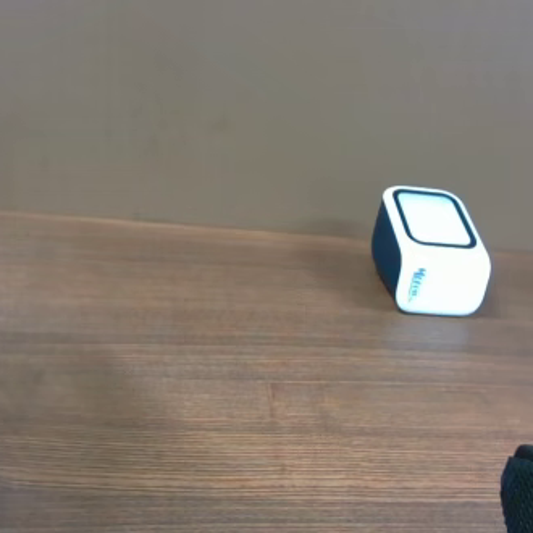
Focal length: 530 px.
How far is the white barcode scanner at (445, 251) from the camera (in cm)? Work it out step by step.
Physical size ≈ 11.3 cm
Endpoints: (371, 246), (487, 255)
Apparent size = sqrt((487 - 371)^2 + (255 - 246)^2) = 116 px
Depth = focal length * physical size / apparent size = 530 * 11.3 / 116 = 51.6 cm
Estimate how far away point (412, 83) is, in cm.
56.2
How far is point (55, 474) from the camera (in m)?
0.301
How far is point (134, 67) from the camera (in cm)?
53.6
